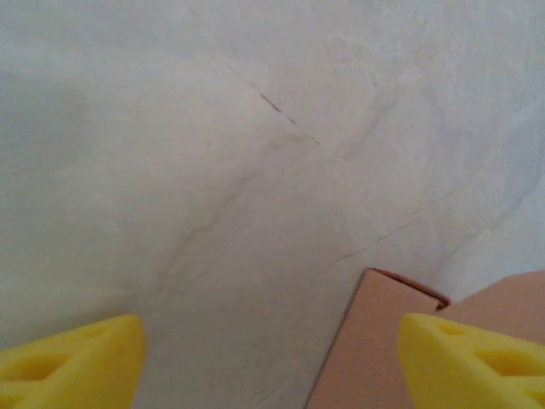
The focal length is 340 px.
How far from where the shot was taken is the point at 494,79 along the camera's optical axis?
200 mm

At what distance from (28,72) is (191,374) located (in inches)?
3.93

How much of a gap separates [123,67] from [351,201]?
100 millimetres

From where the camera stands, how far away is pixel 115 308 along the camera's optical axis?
0.309 feet

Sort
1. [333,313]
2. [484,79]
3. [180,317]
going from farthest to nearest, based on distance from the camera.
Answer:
[484,79] > [333,313] > [180,317]

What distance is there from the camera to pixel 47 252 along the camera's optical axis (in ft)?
0.27

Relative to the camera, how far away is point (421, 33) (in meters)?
0.15

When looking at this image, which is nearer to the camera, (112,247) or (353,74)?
(112,247)

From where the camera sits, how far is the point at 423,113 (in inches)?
6.42

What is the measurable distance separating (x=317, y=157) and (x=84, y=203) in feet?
0.26

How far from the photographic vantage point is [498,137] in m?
0.22

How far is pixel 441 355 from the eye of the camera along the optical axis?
0.07m

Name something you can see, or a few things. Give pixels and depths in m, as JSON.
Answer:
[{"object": "card", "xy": [375, 341], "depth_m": 0.137}]

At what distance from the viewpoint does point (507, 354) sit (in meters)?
0.07

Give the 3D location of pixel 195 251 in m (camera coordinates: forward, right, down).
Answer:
(0.106, -0.023, 0.015)

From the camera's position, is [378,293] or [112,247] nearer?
[112,247]

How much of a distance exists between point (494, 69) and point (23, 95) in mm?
233

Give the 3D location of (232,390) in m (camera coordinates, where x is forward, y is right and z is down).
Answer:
(0.125, -0.013, 0.070)
